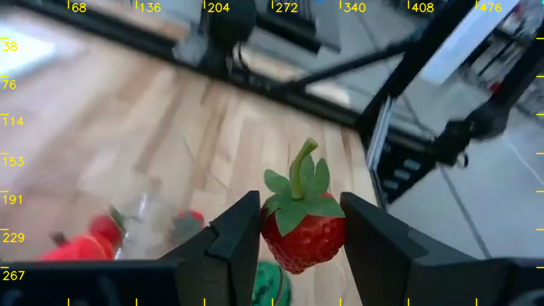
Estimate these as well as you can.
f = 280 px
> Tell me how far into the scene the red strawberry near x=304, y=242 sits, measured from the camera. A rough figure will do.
Somewhere near 9 cm.
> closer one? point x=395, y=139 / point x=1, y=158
Going with point x=1, y=158.
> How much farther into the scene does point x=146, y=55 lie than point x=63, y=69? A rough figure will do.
Close to 11 cm.
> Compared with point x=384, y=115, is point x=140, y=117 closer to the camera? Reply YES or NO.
YES
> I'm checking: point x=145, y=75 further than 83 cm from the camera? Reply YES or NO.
NO
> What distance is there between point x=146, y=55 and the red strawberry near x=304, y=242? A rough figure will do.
It's about 57 cm.
